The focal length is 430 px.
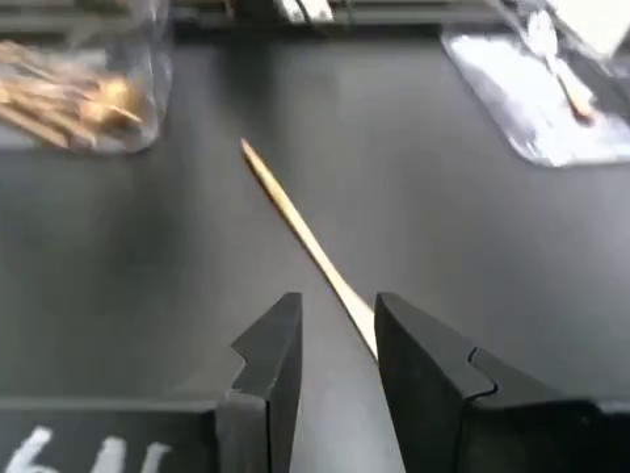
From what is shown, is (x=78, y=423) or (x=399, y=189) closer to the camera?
(x=78, y=423)

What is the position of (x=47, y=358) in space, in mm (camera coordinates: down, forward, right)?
(69, 236, -153)

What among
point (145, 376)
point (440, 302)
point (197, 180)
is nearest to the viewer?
point (145, 376)

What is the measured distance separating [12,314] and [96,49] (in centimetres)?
29.0

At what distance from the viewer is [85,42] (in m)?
0.414

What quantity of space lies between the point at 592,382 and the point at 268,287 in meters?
0.209

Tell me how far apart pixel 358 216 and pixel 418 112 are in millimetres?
154

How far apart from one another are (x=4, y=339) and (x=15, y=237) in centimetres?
7.8

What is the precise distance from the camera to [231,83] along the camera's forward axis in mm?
417

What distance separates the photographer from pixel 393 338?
8.9 cm

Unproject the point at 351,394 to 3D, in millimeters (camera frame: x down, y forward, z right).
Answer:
(90, 242, 20)

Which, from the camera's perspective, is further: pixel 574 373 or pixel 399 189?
pixel 399 189

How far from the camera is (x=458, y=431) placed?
6.2 cm

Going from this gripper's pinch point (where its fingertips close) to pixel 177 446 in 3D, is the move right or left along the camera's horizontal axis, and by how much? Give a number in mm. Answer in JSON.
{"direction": "left", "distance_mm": 18}

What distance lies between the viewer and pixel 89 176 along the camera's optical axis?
325 mm

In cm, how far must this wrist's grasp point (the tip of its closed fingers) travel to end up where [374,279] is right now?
18.6

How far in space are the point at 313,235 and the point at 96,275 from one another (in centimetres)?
14.8

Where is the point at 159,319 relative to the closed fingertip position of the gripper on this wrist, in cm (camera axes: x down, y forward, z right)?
(3.3, 14.7, -10.3)

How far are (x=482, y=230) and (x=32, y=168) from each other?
35.5cm

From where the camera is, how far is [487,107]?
16.94 inches

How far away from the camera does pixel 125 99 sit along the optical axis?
0.357 metres

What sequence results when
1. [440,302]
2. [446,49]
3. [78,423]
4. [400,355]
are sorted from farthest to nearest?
[446,49] > [440,302] > [400,355] > [78,423]

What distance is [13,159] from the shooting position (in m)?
0.328

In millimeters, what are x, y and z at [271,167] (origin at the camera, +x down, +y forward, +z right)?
(-57, 349, -36)

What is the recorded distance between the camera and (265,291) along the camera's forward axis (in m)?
0.277

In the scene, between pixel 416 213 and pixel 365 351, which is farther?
pixel 416 213

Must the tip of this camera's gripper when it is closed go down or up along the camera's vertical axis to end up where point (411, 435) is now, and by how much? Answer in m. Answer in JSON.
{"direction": "down", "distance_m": 0.019}
